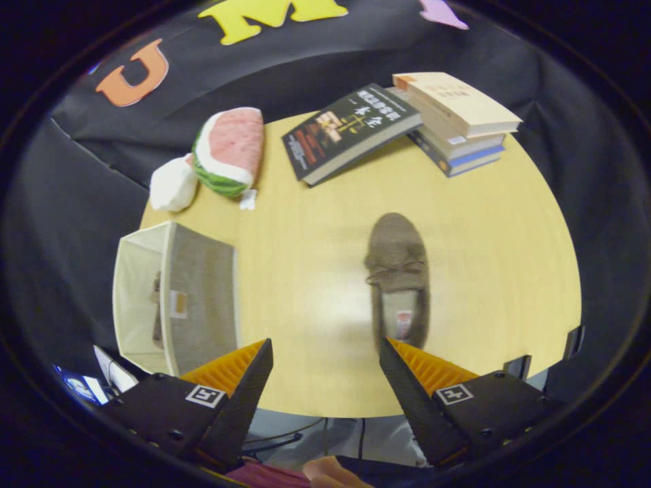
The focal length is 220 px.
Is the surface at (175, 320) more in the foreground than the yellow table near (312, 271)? Yes.
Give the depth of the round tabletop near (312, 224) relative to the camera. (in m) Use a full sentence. The range from the camera to the round tabletop near (312, 224) is 0.388 m.
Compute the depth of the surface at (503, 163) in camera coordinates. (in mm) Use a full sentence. Measured from the camera, the surface at (503, 163) is 327 mm away.
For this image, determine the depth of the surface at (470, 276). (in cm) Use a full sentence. In this image, the depth of the surface at (470, 276) is roughly 28.1 cm.
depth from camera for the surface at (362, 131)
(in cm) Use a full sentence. The surface at (362, 131) lies at roughly 33.4 cm from the camera.
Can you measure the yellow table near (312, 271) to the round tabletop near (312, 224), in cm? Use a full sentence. The actual distance between the yellow table near (312, 271) and the round tabletop near (312, 224) is close to 9.8 cm.
